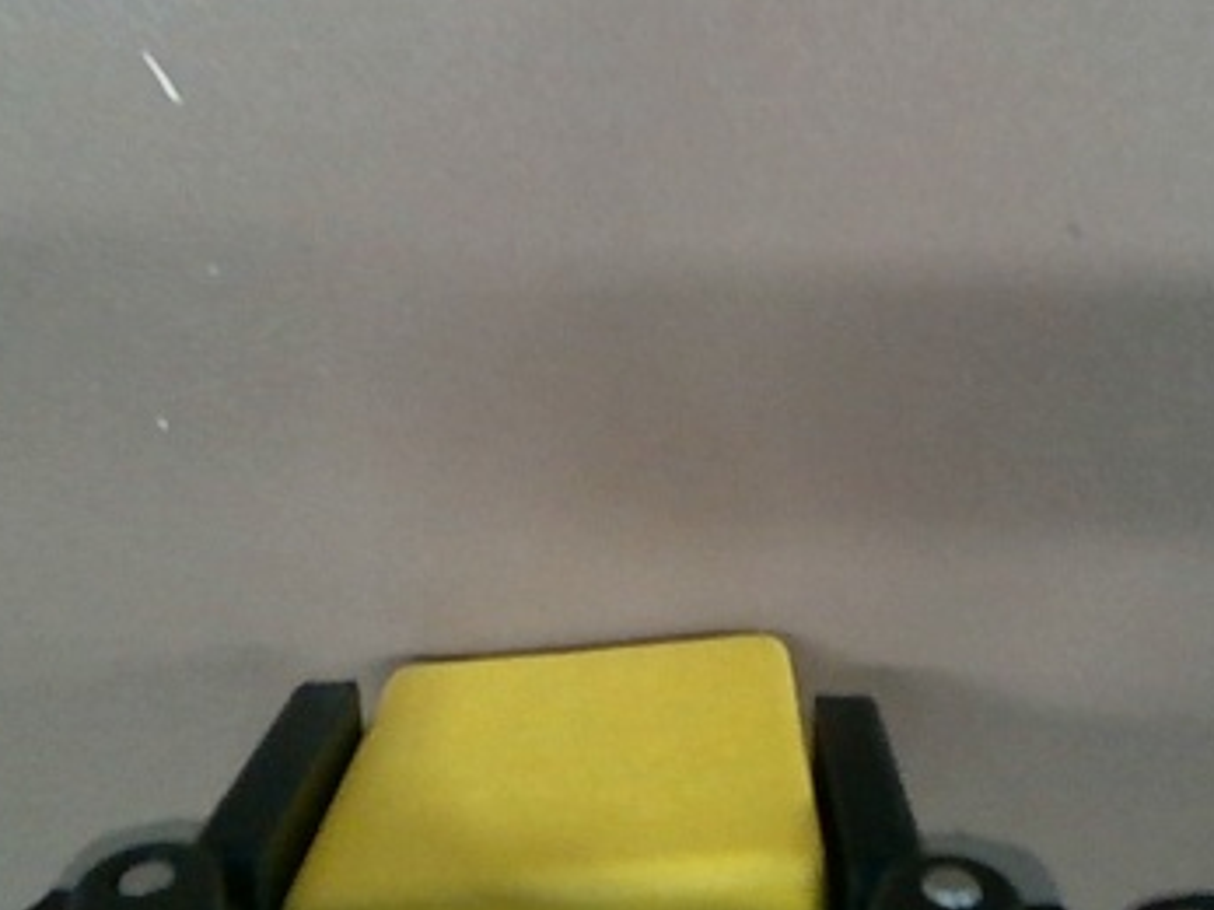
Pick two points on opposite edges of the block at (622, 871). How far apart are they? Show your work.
True size ≈ 4.9 cm
Opposite edges: (299, 871), (823, 871)
Size in the image = 823 − 299 = 524 px
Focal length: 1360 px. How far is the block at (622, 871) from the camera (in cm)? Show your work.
Distance from the camera = focal length × true size / size in the image = 1360 × 4.9 / 524 = 12.7 cm
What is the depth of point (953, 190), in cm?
15.3
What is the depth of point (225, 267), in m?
0.157
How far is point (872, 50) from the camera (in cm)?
15.0
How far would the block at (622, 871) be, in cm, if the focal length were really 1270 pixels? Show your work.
Distance from the camera = focal length × true size / size in the image = 1270 × 4.9 / 524 = 11.9 cm
